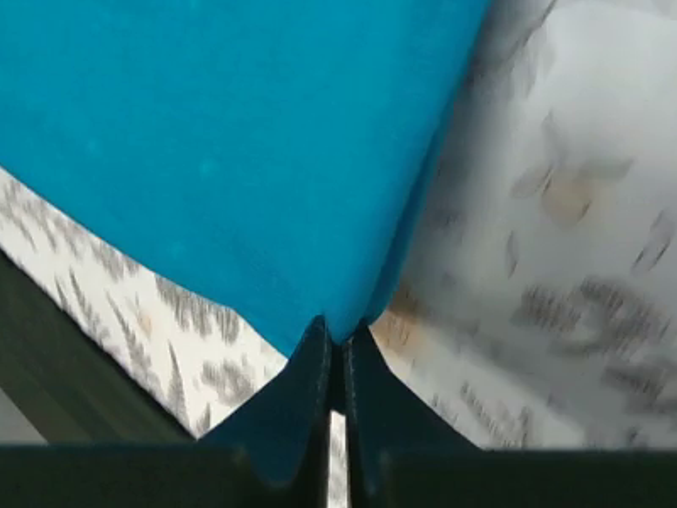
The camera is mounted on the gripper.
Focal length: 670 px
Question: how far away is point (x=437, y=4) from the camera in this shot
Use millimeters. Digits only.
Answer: 120

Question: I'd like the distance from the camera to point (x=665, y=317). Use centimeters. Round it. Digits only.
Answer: 12

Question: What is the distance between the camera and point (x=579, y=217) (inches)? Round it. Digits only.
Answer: 5

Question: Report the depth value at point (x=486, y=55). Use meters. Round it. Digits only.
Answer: 0.13

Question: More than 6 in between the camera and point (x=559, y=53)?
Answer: No.

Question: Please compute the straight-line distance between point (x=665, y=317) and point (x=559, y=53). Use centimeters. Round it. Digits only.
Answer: 5

